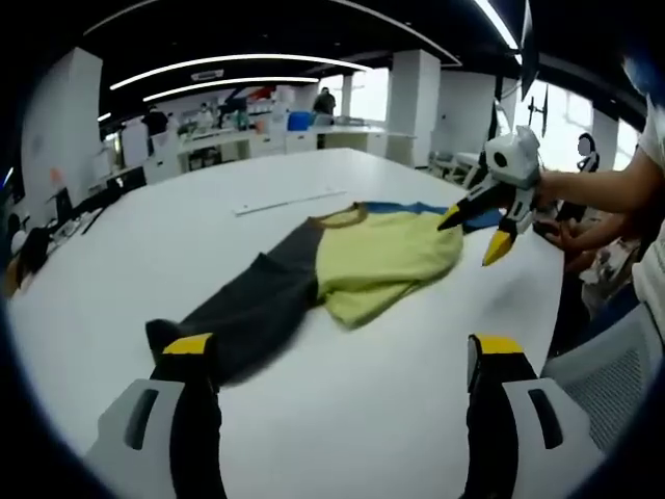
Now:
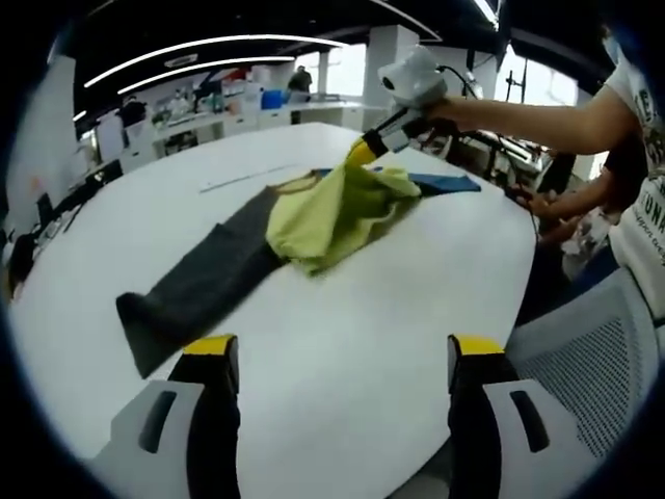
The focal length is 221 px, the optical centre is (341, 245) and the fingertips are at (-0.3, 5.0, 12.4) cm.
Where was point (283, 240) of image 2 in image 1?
[332, 279]
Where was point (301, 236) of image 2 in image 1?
[352, 275]
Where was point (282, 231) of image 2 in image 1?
[331, 269]
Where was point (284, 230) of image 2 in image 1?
[333, 268]
